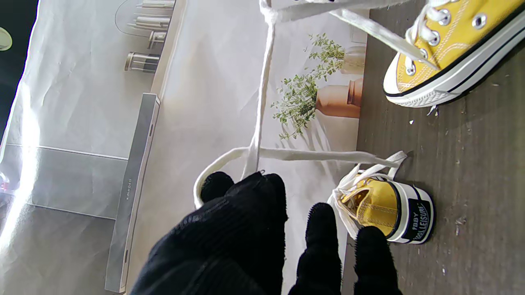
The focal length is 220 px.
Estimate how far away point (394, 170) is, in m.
0.28
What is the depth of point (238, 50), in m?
0.61
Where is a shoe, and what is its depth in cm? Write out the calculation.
Location: (389, 205)
Edge pixels: (342, 195), (432, 223)
Size in the image = √((432 − 342)² + (223 − 195)²) = 94 px
True size ≈ 9.2 cm
Depth = focal length × true size / size in the image = 220 × 9.2 / 94 = 21.5 cm
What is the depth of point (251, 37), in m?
0.61
